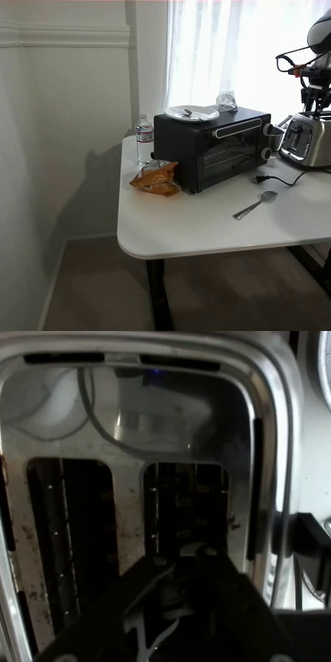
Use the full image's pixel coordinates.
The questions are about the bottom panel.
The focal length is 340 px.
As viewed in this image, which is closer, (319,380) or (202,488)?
(202,488)

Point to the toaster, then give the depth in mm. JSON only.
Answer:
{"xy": [127, 501], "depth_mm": 147}

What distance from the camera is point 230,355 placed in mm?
119

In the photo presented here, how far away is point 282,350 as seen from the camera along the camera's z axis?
0.12 m

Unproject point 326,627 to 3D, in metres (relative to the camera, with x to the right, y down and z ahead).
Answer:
(0.043, 0.035, 0.086)

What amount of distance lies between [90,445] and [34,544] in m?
0.06

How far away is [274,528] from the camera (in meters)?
0.14

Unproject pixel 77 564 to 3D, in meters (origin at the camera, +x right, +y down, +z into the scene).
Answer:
(-0.044, 0.035, 0.177)

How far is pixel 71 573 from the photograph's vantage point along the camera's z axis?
17.7 cm

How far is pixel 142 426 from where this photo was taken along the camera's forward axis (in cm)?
13.4

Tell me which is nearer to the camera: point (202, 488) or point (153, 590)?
point (153, 590)

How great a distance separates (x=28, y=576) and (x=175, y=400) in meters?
0.11

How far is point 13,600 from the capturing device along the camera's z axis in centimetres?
16.6

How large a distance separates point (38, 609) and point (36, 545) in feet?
0.12

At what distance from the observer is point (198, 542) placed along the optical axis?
0.563 feet

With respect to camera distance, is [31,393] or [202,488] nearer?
[31,393]

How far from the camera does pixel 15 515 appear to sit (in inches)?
6.03

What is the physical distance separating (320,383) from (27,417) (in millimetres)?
181
